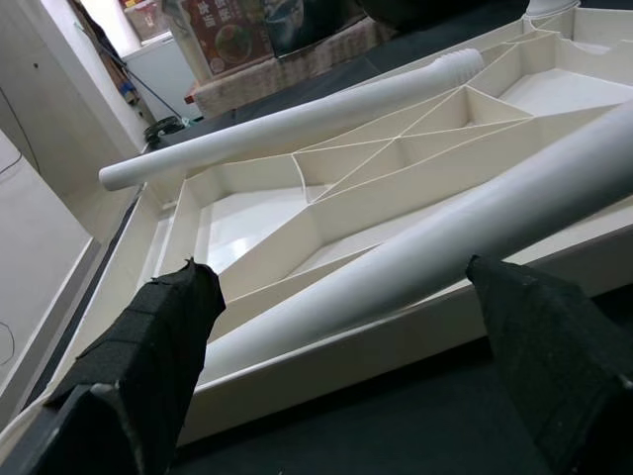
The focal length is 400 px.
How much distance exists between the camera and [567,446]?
0.066 m

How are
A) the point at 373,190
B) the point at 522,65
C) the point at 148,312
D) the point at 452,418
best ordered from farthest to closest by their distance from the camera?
the point at 522,65
the point at 373,190
the point at 452,418
the point at 148,312

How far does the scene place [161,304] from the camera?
7.6 cm

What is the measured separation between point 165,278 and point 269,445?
0.121 metres

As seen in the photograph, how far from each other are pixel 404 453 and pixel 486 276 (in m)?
0.095

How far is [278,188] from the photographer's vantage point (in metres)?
0.359

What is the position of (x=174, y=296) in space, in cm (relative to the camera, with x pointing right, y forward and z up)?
(-2.9, 8.0, -1.2)

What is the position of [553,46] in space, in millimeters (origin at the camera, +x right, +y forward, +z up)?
(191, 330, 157)

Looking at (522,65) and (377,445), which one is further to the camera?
(522,65)

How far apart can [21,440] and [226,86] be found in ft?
3.414

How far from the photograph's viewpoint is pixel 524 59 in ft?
1.107

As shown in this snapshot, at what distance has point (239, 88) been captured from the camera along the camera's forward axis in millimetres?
1004

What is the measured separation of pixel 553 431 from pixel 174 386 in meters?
0.069

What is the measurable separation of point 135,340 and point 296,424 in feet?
0.435

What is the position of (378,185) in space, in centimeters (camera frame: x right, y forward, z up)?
(3.3, 23.4, 3.0)

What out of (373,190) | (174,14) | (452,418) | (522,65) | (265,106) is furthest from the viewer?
(174,14)

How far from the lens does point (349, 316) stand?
0.475 feet

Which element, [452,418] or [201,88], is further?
[201,88]

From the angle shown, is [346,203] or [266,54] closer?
[346,203]

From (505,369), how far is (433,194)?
16.2 centimetres

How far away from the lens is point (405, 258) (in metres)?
0.135

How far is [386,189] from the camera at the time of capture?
23.5cm

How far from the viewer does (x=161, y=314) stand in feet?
0.241
